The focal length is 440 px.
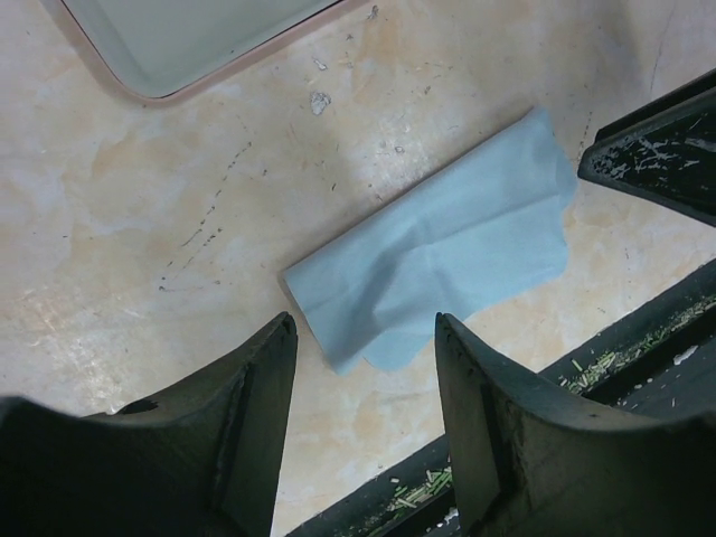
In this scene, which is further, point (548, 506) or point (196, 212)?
point (196, 212)

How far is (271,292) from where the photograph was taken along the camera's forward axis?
183 millimetres

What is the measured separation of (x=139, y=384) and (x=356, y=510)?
125mm

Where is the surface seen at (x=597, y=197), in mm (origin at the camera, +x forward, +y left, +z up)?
(219, -118, 36)

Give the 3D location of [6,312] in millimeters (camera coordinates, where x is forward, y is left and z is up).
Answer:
(159, 132, -16)

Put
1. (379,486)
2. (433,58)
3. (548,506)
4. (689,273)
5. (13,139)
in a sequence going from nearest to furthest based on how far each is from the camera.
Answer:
1. (548,506)
2. (13,139)
3. (433,58)
4. (379,486)
5. (689,273)

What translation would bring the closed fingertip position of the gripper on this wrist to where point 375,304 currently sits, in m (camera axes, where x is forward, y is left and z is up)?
(0.045, -0.004, 0.003)

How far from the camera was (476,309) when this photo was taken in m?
0.21

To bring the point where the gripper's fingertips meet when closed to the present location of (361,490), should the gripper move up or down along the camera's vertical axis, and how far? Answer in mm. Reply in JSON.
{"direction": "down", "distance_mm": 90}

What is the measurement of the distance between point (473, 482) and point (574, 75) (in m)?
0.20

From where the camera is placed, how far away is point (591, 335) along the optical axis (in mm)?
231

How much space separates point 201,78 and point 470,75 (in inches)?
4.45

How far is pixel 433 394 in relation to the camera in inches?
8.32

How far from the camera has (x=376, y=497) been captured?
0.734 feet

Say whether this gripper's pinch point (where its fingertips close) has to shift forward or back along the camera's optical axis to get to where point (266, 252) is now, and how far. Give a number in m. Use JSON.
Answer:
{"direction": "forward", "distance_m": 0.031}

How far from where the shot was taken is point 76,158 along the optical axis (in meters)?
0.16

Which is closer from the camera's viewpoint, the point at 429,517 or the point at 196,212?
the point at 196,212

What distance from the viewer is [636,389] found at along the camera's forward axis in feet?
0.80

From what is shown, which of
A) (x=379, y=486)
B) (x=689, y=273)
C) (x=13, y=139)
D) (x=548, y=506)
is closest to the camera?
(x=548, y=506)

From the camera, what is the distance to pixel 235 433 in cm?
7.8

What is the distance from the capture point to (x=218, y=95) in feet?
0.55

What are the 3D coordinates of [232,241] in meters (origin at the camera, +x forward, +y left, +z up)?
(0.176, 0.053, 0.011)

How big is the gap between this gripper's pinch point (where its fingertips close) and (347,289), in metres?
0.04

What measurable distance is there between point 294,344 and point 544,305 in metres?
0.14

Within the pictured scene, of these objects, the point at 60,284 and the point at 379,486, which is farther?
the point at 379,486

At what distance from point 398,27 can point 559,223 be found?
11.9cm

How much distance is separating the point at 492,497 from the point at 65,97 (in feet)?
0.60
